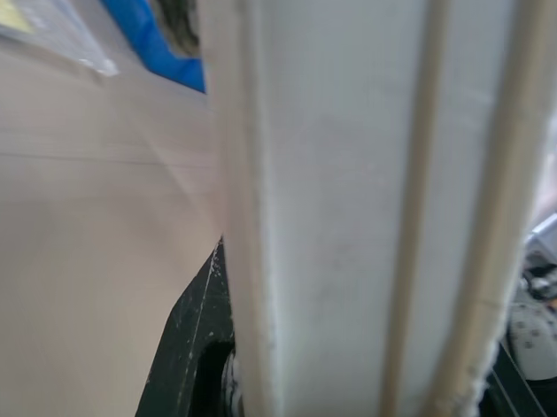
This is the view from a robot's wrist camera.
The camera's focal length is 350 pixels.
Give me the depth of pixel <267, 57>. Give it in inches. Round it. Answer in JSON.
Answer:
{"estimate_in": 2}
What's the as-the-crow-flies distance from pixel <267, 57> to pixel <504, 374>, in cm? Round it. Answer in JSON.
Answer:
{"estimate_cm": 7}
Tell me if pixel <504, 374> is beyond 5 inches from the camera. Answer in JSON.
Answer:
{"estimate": false}
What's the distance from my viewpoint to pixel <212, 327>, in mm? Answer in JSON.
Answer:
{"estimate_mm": 62}
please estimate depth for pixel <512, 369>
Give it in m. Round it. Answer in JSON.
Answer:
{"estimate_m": 0.06}
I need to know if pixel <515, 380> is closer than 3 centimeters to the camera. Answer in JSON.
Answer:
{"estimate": false}
